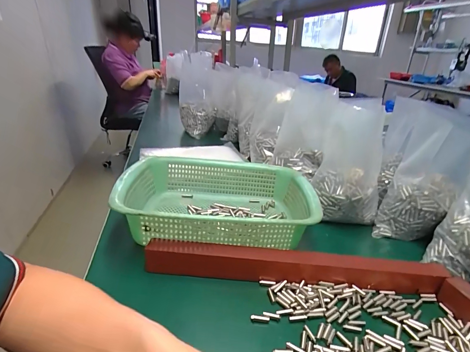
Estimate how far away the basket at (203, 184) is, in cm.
47.9
